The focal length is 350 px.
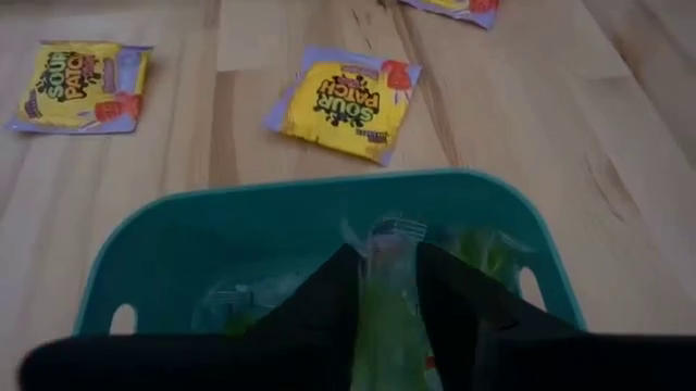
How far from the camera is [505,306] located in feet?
0.21

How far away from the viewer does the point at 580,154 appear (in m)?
0.20

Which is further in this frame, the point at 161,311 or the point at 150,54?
the point at 150,54

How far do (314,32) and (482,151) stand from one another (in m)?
0.15

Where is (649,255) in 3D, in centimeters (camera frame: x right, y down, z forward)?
(14.9, 2.8, 17.3)

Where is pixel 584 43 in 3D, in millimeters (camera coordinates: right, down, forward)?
(163, -108, 242)

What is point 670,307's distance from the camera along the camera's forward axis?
0.16 m

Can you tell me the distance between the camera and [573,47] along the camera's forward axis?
0.24 meters

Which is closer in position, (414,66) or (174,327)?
(174,327)

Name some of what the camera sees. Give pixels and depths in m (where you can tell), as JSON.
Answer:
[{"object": "pale green candy packet", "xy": [383, 285]}, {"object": "green tray", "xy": [219, 232], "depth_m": 0.144}]

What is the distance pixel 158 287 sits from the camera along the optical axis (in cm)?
13.7

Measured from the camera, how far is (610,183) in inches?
7.57

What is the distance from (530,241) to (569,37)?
20.2 centimetres

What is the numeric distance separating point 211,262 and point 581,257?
178 mm

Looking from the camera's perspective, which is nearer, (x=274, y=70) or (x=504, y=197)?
(x=504, y=197)

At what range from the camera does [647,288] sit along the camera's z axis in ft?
0.55

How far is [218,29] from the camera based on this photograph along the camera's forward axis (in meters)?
0.26
